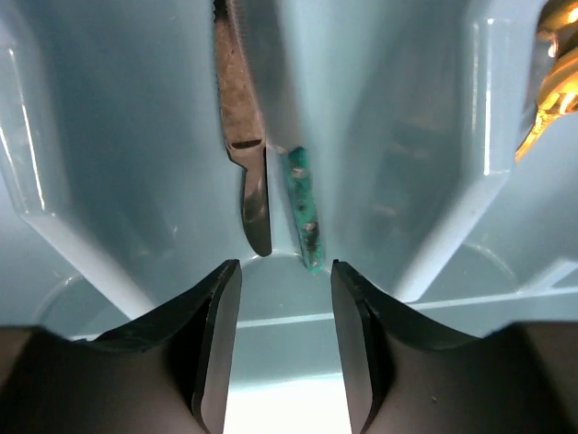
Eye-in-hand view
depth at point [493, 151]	10.1 centimetres
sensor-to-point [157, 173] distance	16.3 centimetres
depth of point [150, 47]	12.9 centimetres
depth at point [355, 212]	19.9 centimetres
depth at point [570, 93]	15.6 centimetres
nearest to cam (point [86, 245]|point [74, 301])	Point [86, 245]
